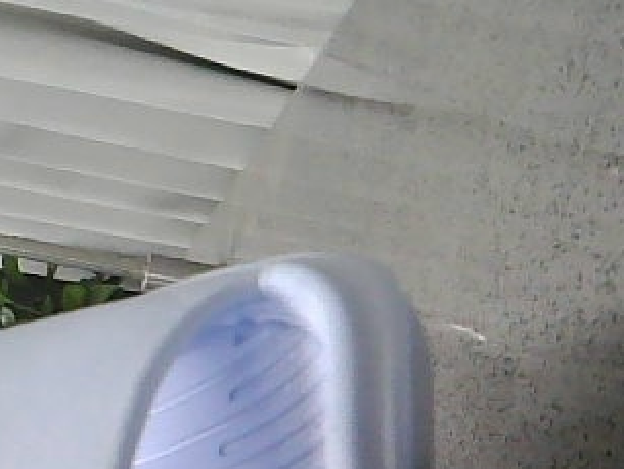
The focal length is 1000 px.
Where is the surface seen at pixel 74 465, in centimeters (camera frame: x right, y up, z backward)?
(-3.3, -3.2, -14.2)

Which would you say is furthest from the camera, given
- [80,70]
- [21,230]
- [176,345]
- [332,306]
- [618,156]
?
[21,230]

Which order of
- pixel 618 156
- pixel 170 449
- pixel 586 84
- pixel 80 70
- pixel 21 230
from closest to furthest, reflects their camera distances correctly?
1. pixel 170 449
2. pixel 618 156
3. pixel 586 84
4. pixel 80 70
5. pixel 21 230

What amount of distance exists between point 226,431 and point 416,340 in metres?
0.06

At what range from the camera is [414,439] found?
0.366ft

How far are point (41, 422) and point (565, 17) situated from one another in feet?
1.05

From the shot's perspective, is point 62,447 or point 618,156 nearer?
point 62,447

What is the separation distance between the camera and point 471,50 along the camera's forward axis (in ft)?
1.70

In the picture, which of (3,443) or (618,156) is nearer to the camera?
(3,443)

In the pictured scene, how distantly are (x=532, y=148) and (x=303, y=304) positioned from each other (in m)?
0.30

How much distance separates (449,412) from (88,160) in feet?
3.28

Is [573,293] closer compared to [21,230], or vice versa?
[573,293]

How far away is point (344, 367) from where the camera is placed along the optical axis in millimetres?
119

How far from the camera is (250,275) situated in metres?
0.15

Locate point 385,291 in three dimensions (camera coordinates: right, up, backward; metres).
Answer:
(0.010, -0.008, -0.136)

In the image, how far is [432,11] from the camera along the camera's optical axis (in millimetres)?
598

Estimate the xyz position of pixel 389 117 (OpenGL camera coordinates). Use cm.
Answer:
(5.0, 7.4, -64.3)

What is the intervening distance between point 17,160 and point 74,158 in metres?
0.10

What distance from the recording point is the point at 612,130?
0.35 meters

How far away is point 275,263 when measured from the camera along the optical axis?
0.15m

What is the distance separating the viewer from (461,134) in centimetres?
50.9

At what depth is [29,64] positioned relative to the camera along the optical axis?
3.420 ft

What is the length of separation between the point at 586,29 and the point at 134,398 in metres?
0.30
